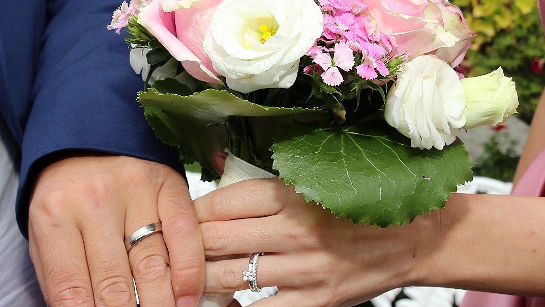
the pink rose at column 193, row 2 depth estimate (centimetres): 46.1
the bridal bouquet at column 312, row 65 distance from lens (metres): 0.456
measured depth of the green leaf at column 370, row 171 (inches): 18.0
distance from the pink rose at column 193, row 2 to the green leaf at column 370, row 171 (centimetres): 14.3
